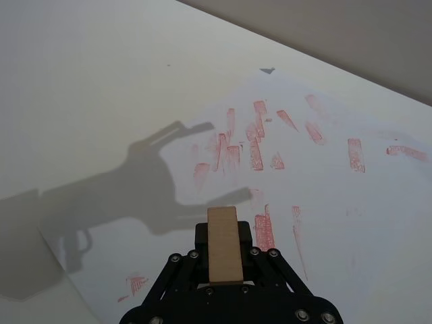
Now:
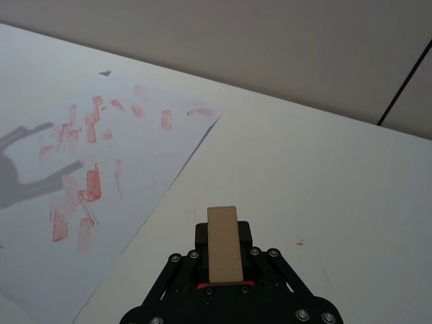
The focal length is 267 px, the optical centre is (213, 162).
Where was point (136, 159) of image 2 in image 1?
[318, 211]
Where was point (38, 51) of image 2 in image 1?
[189, 30]
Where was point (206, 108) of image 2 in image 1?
[415, 147]
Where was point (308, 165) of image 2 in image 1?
out of view
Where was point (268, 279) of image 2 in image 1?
on the gripper
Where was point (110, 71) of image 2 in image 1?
[273, 69]
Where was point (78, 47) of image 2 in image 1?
[234, 30]
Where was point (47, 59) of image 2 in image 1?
[199, 41]
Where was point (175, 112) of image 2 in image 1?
[367, 144]
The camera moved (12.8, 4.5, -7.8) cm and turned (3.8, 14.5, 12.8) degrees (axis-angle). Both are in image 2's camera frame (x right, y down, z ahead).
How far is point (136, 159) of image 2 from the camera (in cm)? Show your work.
Match in image 1: (318, 211)
Lens distortion: small
With the camera's turn undone = (318, 211) rotated by (-3.8, -14.5, -12.8) degrees = (256, 210)
Parallax in x = 256 - 136 = 120 px
Pixels from centre = 256 - 213 = 43 px
Depth = (focal length * move right - pixels from centre * move ahead) / parallax = (267 * 12.8 - 43 * (-7.8)) / 120 = (3417.6 - (-335.4)) / 120 = 3753 / 120 = 31.3 cm
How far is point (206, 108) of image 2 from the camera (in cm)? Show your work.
Match in image 1: (415, 147)
Lens distortion: small
With the camera's turn undone = (415, 147) rotated by (-3.8, -14.5, -12.8) degrees = (319, 134)
Parallax in x = 319 - 206 = 113 px
Pixels from centre = 319 - 213 = 106 px
Depth = (focal length * move right - pixels from centre * move ahead) / parallax = (267 * 12.8 - 106 * (-7.8)) / 113 = (3417.6 - (-826.8)) / 113 = 4244.4 / 113 = 37.6 cm
